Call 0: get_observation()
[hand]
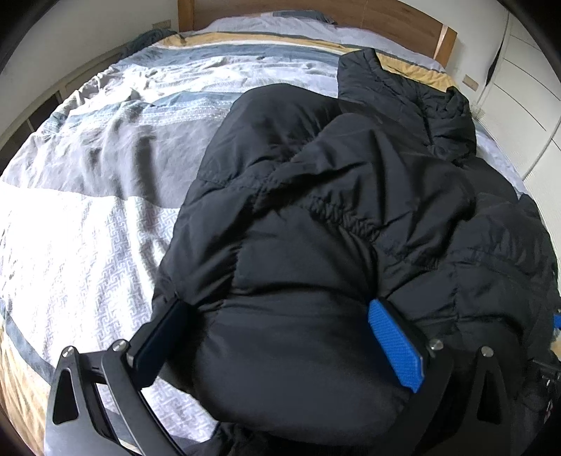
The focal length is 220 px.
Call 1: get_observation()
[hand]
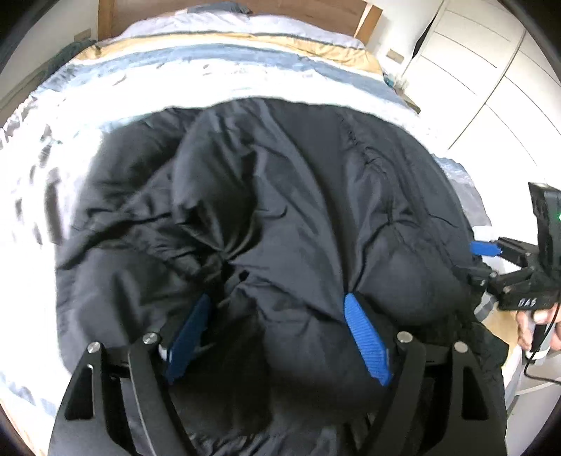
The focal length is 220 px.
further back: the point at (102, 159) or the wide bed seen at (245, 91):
wide bed seen at (245, 91)
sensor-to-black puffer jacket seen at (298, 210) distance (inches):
5.3
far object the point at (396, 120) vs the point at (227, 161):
point at (396, 120)
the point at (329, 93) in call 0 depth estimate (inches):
13.2
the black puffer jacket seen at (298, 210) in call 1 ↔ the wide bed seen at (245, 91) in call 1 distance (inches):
15.1
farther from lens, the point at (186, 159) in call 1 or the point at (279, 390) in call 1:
point at (186, 159) in call 1
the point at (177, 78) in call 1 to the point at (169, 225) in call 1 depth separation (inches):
9.7
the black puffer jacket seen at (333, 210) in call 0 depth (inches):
3.9
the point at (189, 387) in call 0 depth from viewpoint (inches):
3.3
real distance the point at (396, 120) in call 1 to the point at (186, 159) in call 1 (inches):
26.2
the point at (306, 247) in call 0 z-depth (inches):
3.8
